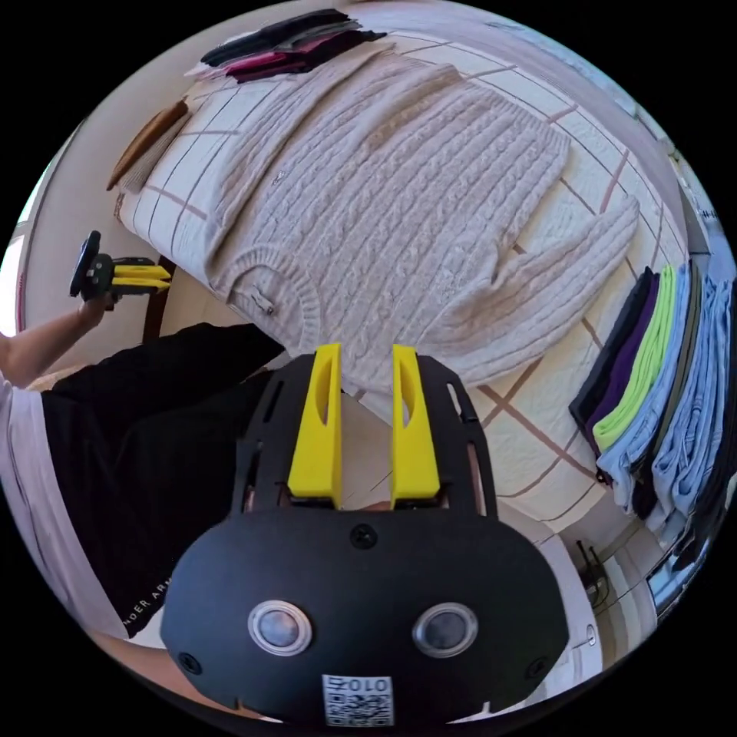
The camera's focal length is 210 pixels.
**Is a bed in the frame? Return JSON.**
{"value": true}

